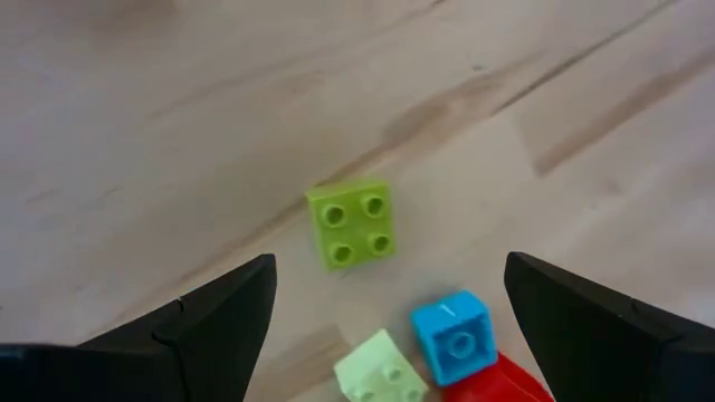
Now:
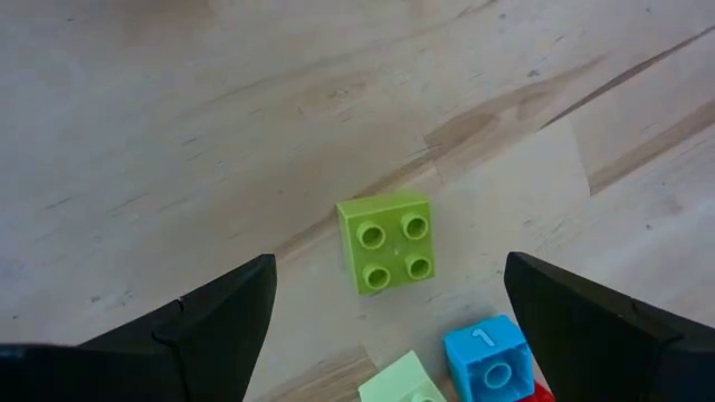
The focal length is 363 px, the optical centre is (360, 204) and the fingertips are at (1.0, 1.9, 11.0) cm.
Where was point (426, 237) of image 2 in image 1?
[385, 216]
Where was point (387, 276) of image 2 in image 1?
[351, 252]
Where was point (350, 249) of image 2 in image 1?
[316, 229]
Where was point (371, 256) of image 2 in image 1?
[336, 235]
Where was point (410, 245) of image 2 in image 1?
[371, 223]
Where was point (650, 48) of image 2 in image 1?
[578, 42]
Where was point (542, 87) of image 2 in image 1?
[487, 80]
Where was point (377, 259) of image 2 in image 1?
[341, 237]
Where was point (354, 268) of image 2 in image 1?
[321, 247]
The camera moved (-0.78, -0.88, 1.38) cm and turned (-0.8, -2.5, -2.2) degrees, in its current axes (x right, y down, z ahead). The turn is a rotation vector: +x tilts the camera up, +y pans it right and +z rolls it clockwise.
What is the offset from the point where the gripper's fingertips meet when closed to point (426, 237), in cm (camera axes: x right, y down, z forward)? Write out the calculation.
In image 1: (385, 216)
Lens distortion: small
Without the rotation = (385, 216) rotated by (0.8, 2.5, 2.2) degrees = (401, 212)
Shift in x = 401 - 426 = -25 px
Pixels from centre = 401 - 360 = 41 px
Depth = (focal length × move right - pixels from centre × move ahead) / shift = (363 × (-0.78) - 41 × 1.38) / (-25) = (-283.14 - 56.58) / (-25) = -339.72 / (-25) = 13.6 cm
Right of the camera = (x - centre x) × depth / focal length = (426 - 360) × 13.6 / 363 = 2.5 cm
Down from the camera = (y - centre y) × depth / focal length = (237 - 204) × 13.6 / 363 = 1.2 cm
Offset = (right, down, depth) - fingertips = (2.5, 1.2, 13.6) - (1.0, 1.9, 11.0) = (1.5, -0.7, 2.6) cm
If I closed now, would that point be between the fingertips? no
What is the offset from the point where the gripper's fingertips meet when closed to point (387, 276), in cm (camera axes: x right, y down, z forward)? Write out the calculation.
In image 1: (351, 252)
Lens distortion: small
Without the rotation = (351, 252) rotated by (0.8, 2.5, 2.2) degrees = (365, 247)
Shift in y = 247 - 276 = -29 px
Pixels from centre = 247 - 204 = 43 px
Depth = (focal length × move down - pixels from centre × move ahead) / shift = (363 × (-0.88) - 43 × 1.38) / (-29) = (-319.44 - 59.34) / (-29) = -378.78 / (-29) = 13.1 cm
Right of the camera = (x - centre x) × depth / focal length = (387 - 360) × 13.1 / 363 = 1.0 cm
Down from the camera = (y - centre y) × depth / focal length = (276 - 204) × 13.1 / 363 = 2.6 cm
Offset = (right, down, depth) - fingertips = (1.0, 2.6, 13.1) - (1.0, 1.9, 11.0) = (0.0, 0.7, 2.1) cm
If I closed now, would that point be between the fingertips? no
